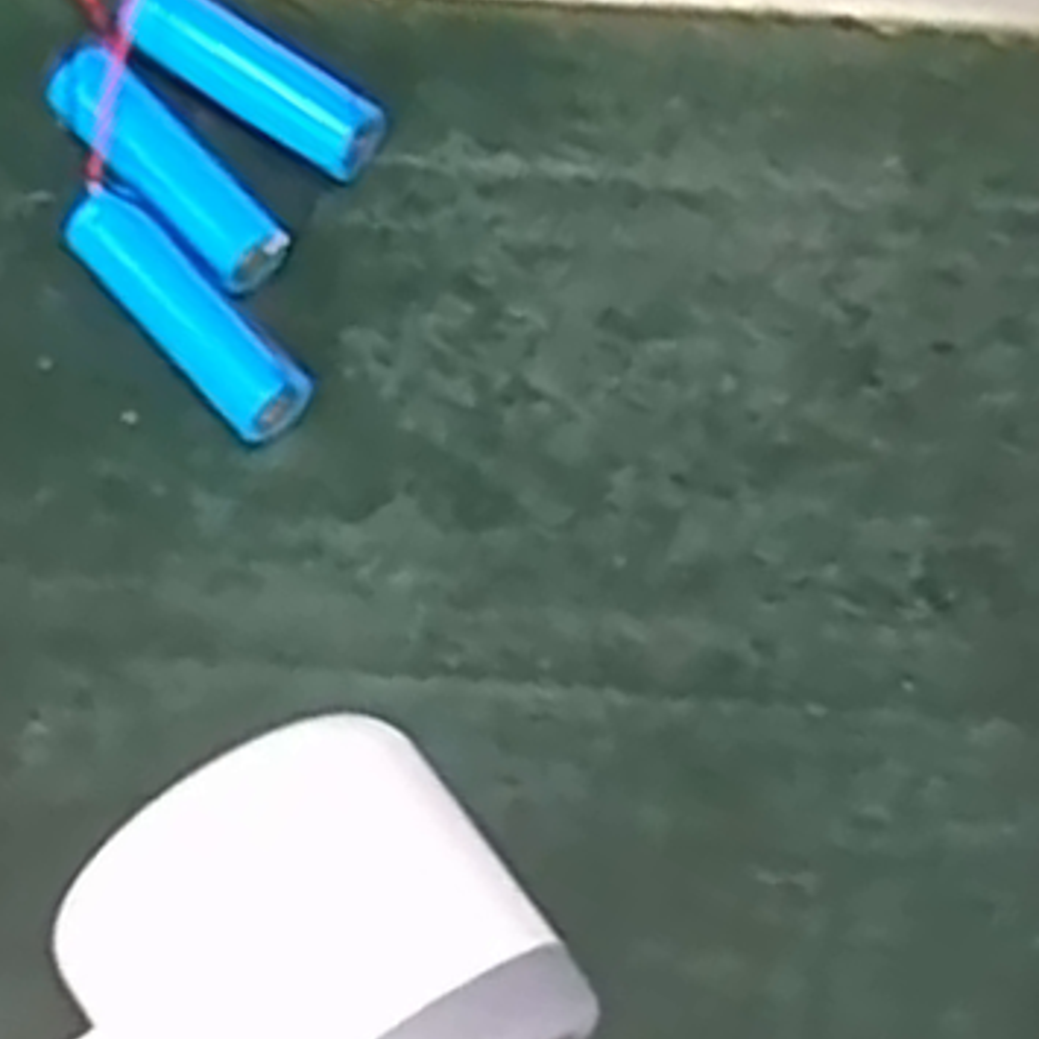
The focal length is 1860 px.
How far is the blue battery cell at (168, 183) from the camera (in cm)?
32.6
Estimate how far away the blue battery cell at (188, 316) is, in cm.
31.8
